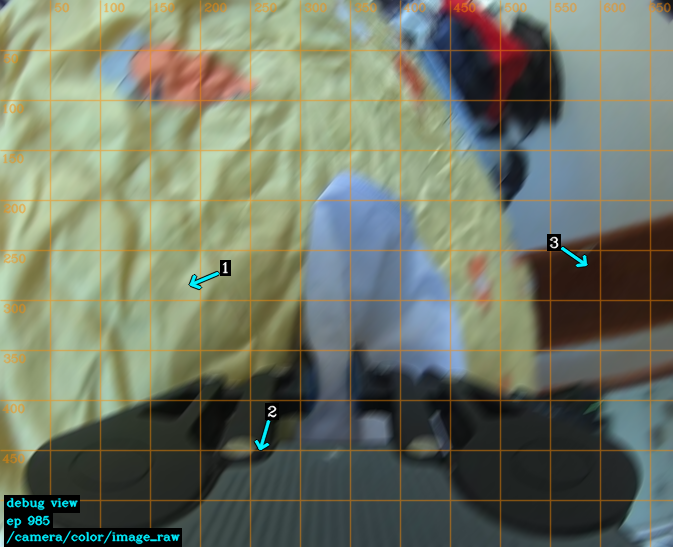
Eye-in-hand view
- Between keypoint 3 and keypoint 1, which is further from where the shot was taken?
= keypoint 3
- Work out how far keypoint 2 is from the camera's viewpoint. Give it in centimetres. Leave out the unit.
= 5.9
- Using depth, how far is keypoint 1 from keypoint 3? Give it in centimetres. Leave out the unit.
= 248.0
